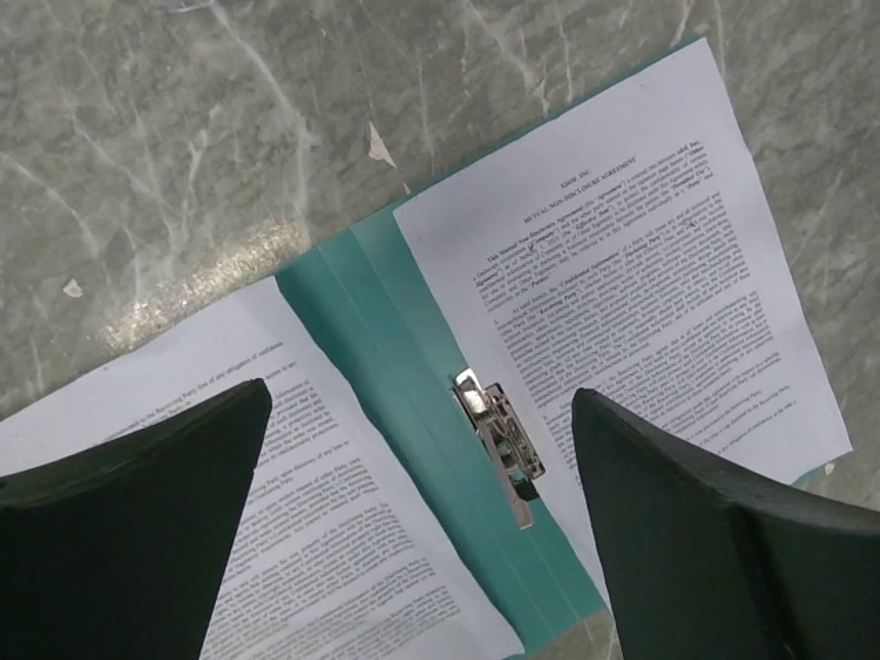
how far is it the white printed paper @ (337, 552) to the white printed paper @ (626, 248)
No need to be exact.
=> 10in.
